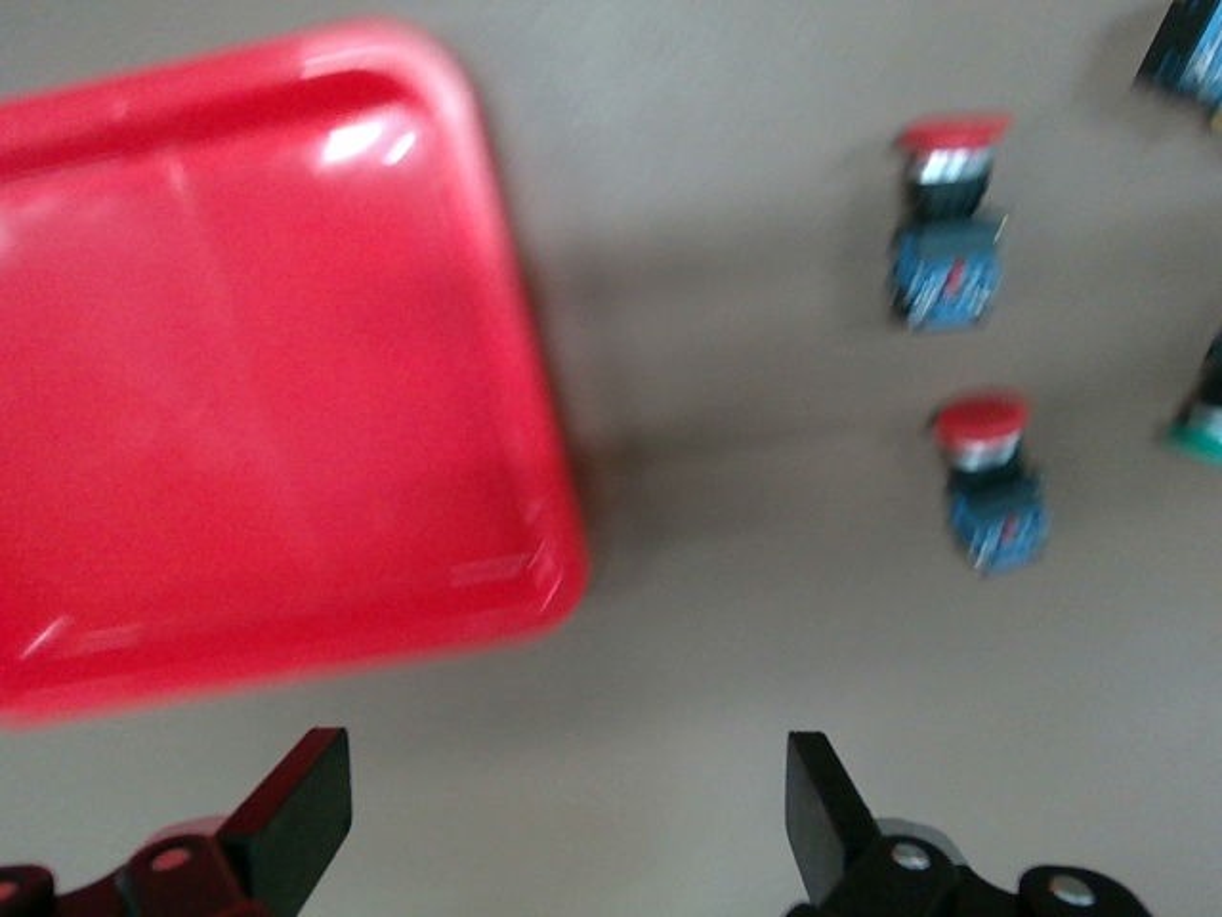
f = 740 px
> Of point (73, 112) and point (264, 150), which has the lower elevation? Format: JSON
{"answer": "point (264, 150)"}
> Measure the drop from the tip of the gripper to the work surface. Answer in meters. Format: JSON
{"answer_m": 0.202}
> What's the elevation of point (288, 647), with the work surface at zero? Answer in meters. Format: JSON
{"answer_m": 0.021}
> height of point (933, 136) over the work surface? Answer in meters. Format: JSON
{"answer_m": 0.016}
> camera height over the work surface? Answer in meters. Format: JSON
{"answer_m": 0.331}
